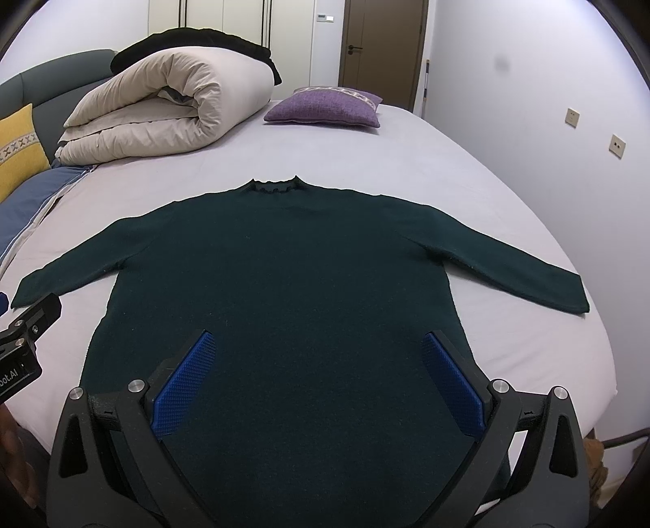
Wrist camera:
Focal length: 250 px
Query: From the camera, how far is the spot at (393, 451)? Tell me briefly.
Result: The camera is separated from the spot at (393, 451) by 20.9 cm.
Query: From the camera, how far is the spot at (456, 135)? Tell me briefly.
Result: The camera is separated from the spot at (456, 135) by 182.1 cm.
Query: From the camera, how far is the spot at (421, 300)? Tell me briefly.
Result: The camera is separated from the spot at (421, 300) by 36.1 cm.
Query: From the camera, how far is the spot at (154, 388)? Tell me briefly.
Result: The camera is separated from the spot at (154, 388) by 7.1 cm.
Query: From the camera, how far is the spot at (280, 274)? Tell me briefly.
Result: The camera is separated from the spot at (280, 274) by 38.3 cm.
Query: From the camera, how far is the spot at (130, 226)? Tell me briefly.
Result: The camera is separated from the spot at (130, 226) by 43.3 cm.
